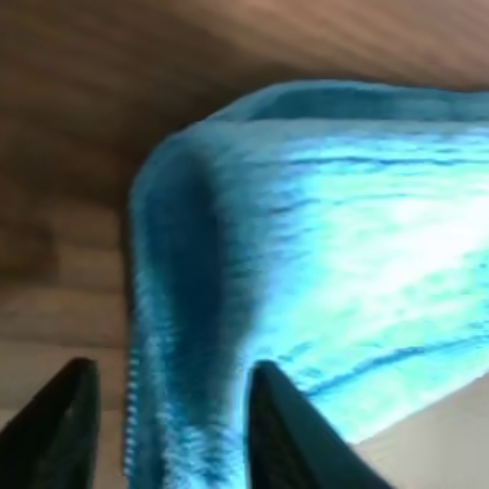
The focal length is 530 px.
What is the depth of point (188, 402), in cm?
12.8
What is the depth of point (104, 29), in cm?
11.3
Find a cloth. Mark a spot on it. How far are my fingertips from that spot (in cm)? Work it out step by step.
Where the fingertips would meet: pixel (163, 385), depth ≈ 9.5 cm
Cloth: pixel (386, 229), depth ≈ 15.9 cm
Forward = object depth - fingertip depth = 15.9 - 9.5 = 6.4 cm
Right of the fingertips ≈ 6.7 cm
Down from the fingertips ≈ -2.5 cm
Straight-line distance = √(forward² + right² + down²) = √(6.4² + 6.7² + (-2.5)²) = 9.6 cm
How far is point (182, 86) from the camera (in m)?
0.127
